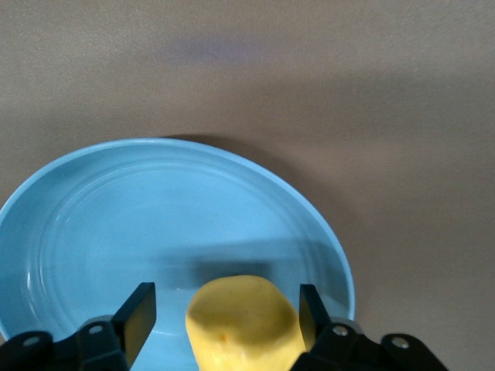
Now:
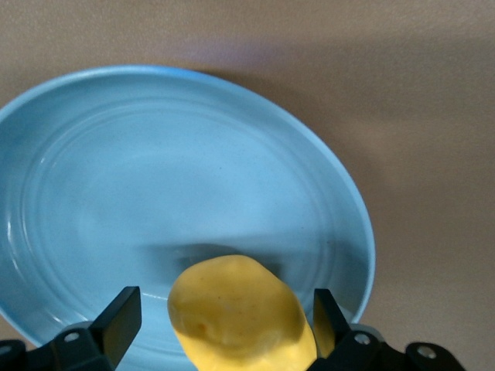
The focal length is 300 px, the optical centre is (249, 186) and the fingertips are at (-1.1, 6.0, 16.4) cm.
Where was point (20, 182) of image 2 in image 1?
[39, 236]
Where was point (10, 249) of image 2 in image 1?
[28, 295]
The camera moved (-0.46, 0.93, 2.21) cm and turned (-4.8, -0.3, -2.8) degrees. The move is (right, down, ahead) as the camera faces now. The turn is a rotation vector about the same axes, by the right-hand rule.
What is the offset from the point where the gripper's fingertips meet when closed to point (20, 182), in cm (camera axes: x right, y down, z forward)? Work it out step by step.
Same point in image 1: (39, 236)
Lens distortion: small
Corrected for the turn = (39, 236) rotated by (4.8, 0.3, 2.8) degrees = (42, 200)
Disparity in x = 42 - 20 = 22 px
Pixels from centre = 42 - 249 = -207 px
Depth = (focal length * move right - pixels from centre * move ahead) / disparity = (300 * (-0.46) - (-207) * 2.21) / 22 = (-138 - (-457.47)) / 22 = 319.47 / 22 = 14.5 cm
Right of the camera = (x - centre x) * depth / focal length = (20 - 249) * 14.5 / 300 = -11.1 cm
Down from the camera = (y - centre y) * depth / focal length = (182 - 186) * 14.5 / 300 = -0.2 cm
Offset = (right, down, depth) - fingertips = (-11.1, -0.2, 14.5) - (-1.1, 6.0, 16.4) = (-10.0, -6.2, -1.9) cm
Would closing now pinch that exact spot? no
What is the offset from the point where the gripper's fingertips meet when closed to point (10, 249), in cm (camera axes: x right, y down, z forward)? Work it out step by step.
Same point in image 1: (28, 295)
Lens distortion: small
Corrected for the turn = (28, 295) rotated by (4.8, 0.3, 2.8) degrees = (32, 257)
Disparity in x = 32 - 10 = 22 px
Pixels from centre = 32 - 249 = -217 px
Depth = (focal length * move right - pixels from centre * move ahead) / disparity = (300 * (-0.46) - (-217) * 2.21) / 22 = (-138 - (-479.57)) / 22 = 341.57 / 22 = 15.5 cm
Right of the camera: about -12.5 cm
Down from the camera: about 3.3 cm
Offset = (right, down, depth) - fingertips = (-12.5, 3.3, 15.5) - (-1.1, 6.0, 16.4) = (-11.4, -2.7, -0.9) cm
Would closing now pinch that exact spot? no
